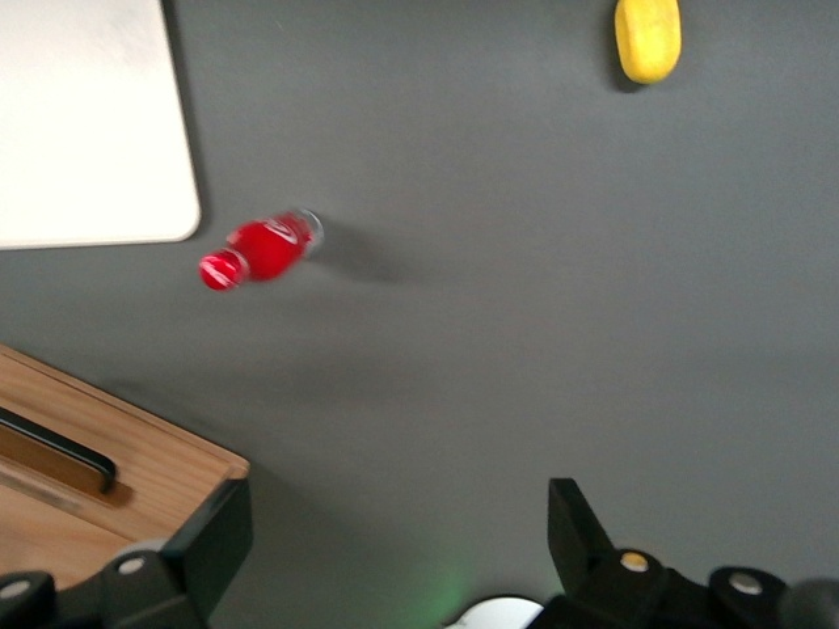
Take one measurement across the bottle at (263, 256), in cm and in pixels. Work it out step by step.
True size ≈ 5.1 cm
Endpoints: (247, 223), (274, 277)
Size in pixels = √((274 - 247)² + (277 - 223)²) = 60 px
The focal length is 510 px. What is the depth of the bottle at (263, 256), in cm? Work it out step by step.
Distance = focal length × true size / size in pixels = 510 × 5.1 / 60 = 43.4 cm
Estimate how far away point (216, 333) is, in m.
0.569
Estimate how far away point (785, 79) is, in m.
0.459
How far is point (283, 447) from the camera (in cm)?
61.0
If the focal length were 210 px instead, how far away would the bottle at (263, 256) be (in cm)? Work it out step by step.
Distance = focal length × true size / size in pixels = 210 × 5.1 / 60 = 17.9 cm
